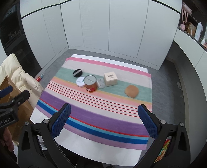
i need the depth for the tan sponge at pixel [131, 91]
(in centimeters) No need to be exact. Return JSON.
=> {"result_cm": 35}
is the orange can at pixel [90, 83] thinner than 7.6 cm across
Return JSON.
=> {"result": true}
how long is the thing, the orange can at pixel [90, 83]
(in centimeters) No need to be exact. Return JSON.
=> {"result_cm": 8}
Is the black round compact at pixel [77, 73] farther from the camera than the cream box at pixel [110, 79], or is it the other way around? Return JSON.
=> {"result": "black round compact"}
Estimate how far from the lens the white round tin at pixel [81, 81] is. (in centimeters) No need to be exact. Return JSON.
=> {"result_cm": 38}
